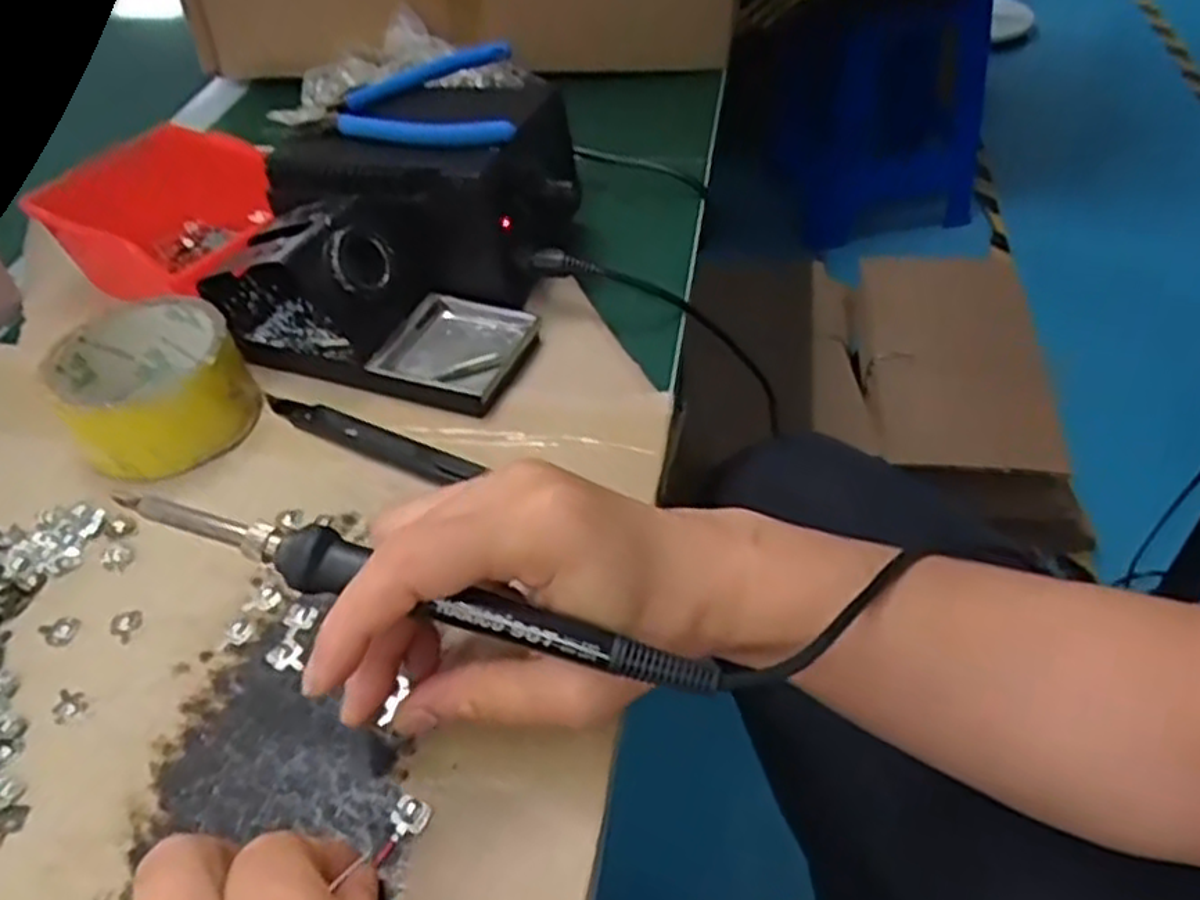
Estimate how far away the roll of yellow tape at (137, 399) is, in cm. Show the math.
Endpoints: (69, 431), (238, 348)
Physical span: about 9.3 cm
Span in pixels = sqrt((238 - 69)^2 + (431 - 348)^2) = 188 px
Focal length: about 890 px
Distance = focal length * physical span / span in pixels = 890 * 9.3 / 188 = 44.0 cm
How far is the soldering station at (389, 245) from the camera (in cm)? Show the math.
Endpoints: (200, 282), (536, 280)
Physical span: about 18.5 cm
Span in pixels = sqrt((536 - 200)^2 + (282 - 280)^2) = 336 px
Distance = focal length * physical span / span in pixels = 890 * 18.5 / 336 = 49.0 cm
